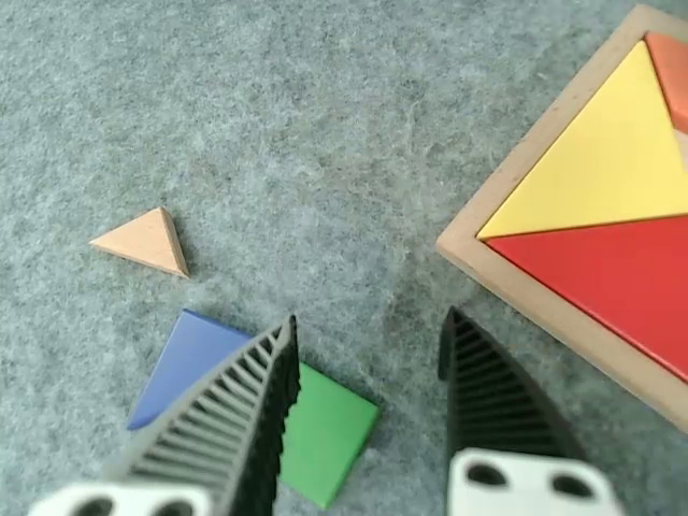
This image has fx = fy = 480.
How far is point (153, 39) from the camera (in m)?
0.232
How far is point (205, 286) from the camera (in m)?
0.187
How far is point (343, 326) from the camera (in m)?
0.171
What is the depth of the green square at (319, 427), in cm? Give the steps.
Physical size: about 3.4 cm
Opposite edges: (290, 486), (340, 386)
Size in the image = sqrt((340 - 290)^2 + (486 - 386)^2) = 112 px
Depth = focal length * physical size / size in the image = 480 * 3.4 / 112 = 14.6 cm
